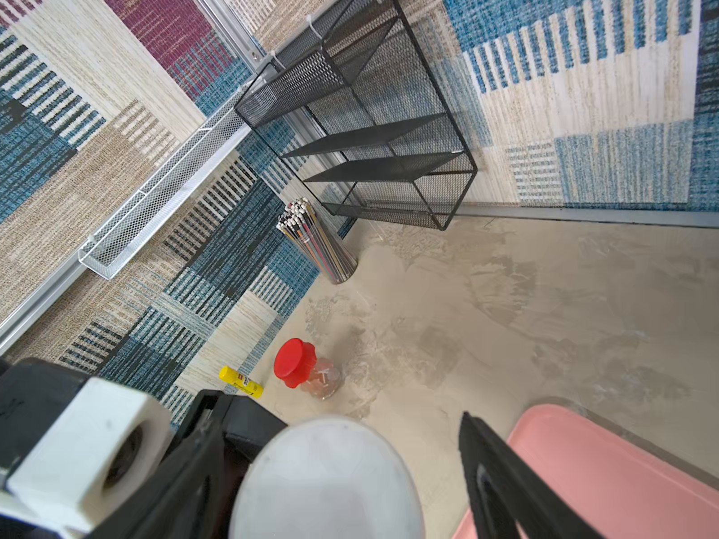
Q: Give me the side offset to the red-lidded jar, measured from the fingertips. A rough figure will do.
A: For the red-lidded jar: 8 cm to the left.
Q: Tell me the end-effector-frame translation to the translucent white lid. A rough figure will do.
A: You'd move 0 cm to the left, 0 cm down and 1 cm back.
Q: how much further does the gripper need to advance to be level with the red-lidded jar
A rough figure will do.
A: Still 30 cm.
